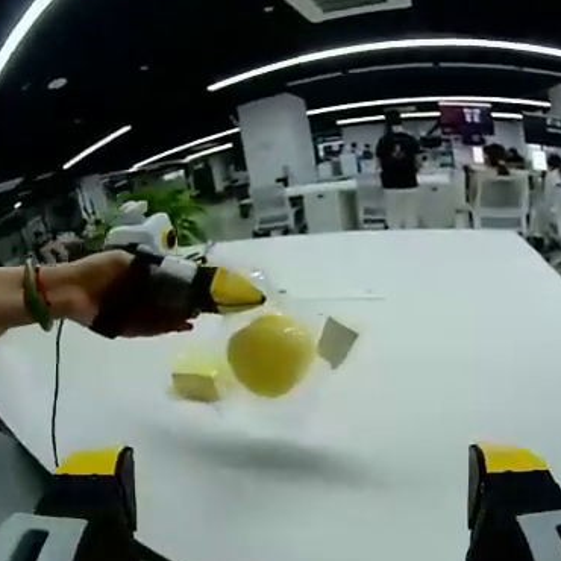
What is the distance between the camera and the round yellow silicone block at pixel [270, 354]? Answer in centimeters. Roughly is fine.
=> 28
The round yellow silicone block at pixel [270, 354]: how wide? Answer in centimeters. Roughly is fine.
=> 8
